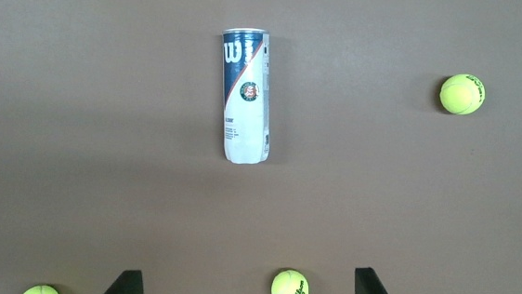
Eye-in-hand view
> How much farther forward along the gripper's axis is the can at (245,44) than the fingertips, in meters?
0.398
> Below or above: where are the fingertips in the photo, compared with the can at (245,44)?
below
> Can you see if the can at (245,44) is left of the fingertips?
yes
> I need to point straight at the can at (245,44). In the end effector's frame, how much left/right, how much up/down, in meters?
left: 0.027 / up: 0.163
